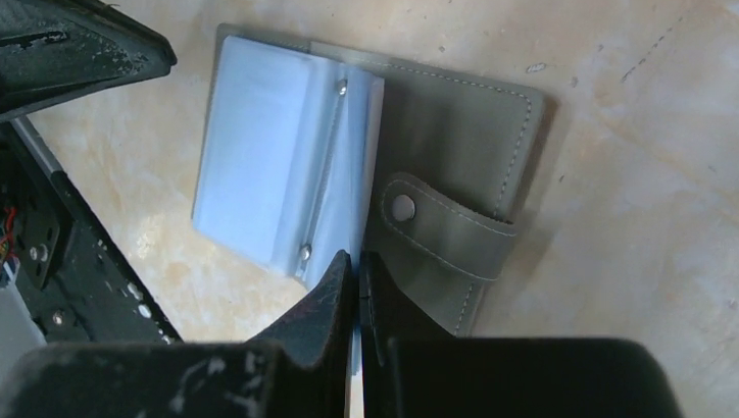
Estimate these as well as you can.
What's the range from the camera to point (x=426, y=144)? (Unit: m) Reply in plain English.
That's 0.16 m.
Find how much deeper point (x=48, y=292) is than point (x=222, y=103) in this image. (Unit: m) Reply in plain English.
Just about 0.13 m.
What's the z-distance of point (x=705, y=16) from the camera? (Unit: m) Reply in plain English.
The depth is 0.12 m.
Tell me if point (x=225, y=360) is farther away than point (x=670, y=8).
No
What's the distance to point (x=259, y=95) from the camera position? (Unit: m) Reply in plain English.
0.19 m, roughly.
